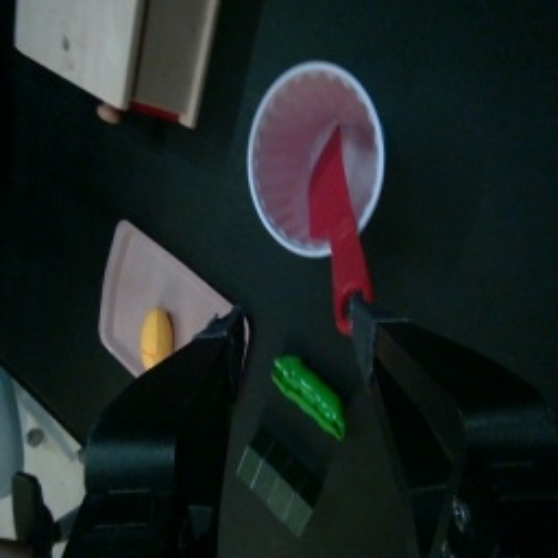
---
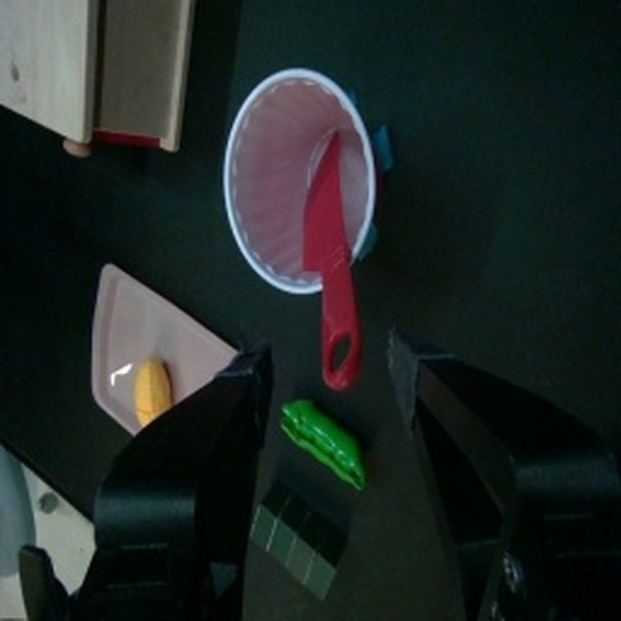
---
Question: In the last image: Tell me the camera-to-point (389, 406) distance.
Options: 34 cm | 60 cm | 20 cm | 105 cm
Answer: 34 cm

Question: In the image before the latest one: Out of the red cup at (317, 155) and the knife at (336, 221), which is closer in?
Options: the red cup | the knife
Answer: the knife

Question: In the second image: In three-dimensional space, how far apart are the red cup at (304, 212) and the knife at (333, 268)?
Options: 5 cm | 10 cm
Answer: 10 cm

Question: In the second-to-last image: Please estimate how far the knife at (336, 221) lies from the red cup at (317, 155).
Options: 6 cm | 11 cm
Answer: 11 cm

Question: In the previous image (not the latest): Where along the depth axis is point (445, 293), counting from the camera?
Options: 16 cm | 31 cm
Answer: 31 cm

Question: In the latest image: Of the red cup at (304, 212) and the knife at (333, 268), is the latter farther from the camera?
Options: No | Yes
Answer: No

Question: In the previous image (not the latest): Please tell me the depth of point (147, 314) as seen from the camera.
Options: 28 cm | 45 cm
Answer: 45 cm

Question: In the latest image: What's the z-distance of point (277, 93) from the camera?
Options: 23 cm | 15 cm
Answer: 23 cm

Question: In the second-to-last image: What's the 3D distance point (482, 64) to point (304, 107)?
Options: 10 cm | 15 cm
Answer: 15 cm

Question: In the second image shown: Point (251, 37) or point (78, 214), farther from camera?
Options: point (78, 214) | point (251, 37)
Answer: point (78, 214)

